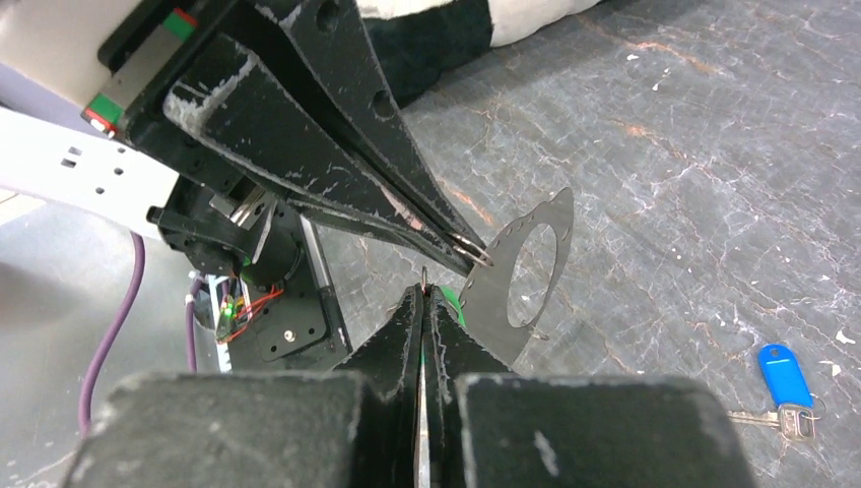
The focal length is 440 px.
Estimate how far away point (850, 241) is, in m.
0.339
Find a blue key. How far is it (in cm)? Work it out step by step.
Pixel: (779, 363)
Endpoints: (768, 385), (800, 372)
Size in pixels = √((800 − 768)² + (385 − 372)²) = 35 px
Physical size ≈ 2.3 cm
Depth = focal length × physical size / size in pixels = 440 × 2.3 / 35 = 28.9 cm
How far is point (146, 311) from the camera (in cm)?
47.3
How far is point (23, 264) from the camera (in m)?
0.549
